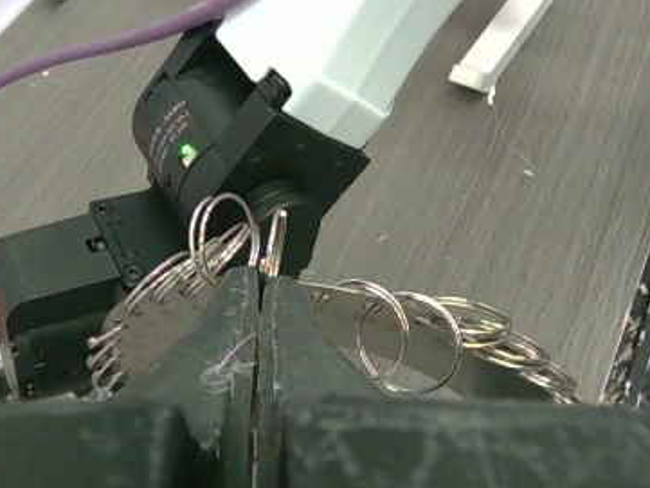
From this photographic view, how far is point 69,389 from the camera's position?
27.7 centimetres

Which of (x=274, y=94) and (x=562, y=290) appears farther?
(x=562, y=290)

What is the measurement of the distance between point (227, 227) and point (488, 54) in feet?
1.403

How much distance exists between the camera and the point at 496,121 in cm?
59.1

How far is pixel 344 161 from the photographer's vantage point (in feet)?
0.842

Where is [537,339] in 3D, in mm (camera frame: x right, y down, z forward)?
(140, 63, 486)

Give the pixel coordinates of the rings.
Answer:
[409,332]

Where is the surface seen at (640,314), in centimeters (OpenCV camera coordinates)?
(20.7, 4.6, 48.6)

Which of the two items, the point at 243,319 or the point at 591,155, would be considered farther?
the point at 591,155

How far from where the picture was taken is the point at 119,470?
37mm

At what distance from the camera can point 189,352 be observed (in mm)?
97

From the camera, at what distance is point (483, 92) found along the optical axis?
60.9 cm

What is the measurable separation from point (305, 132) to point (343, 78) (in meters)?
0.022

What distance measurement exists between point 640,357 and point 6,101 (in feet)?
2.051

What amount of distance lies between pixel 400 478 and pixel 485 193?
0.536 m

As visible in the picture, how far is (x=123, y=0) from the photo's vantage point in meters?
0.770

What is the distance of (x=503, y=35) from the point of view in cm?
61.4

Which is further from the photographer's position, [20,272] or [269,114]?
[20,272]
